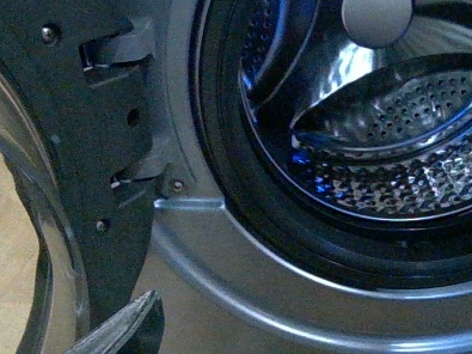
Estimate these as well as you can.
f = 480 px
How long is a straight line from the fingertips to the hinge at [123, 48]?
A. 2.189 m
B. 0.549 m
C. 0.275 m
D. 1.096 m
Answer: C
